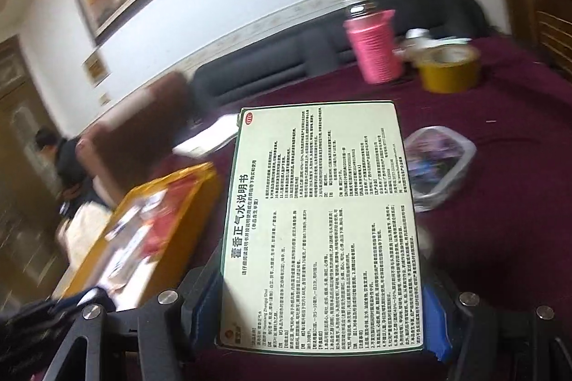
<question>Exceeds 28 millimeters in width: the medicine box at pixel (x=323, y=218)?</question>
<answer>yes</answer>
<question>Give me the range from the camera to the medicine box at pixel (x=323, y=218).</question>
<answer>98 millimeters</answer>
